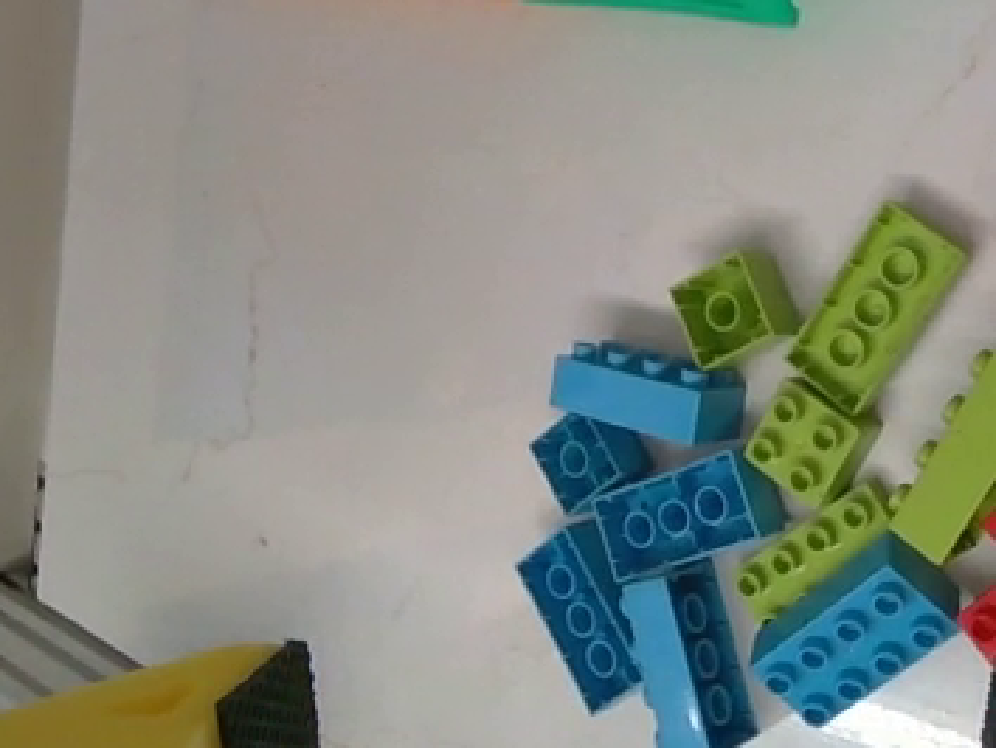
If the lime green lego at (901, 274) were pushed directly away from the centre of the photo, which way would it move in the image, left or right?
Right.
If the photo were read like a map with north at the top, which of the lime brick at (806, 445) or the lime green lego at (901, 274) would be further south?
The lime brick.
